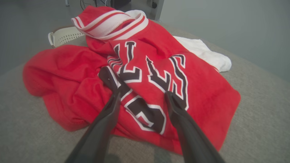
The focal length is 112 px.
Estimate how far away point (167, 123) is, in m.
0.09
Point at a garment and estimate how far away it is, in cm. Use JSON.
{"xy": [199, 95], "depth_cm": 11.6}
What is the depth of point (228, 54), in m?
0.24
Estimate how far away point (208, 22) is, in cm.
49.2
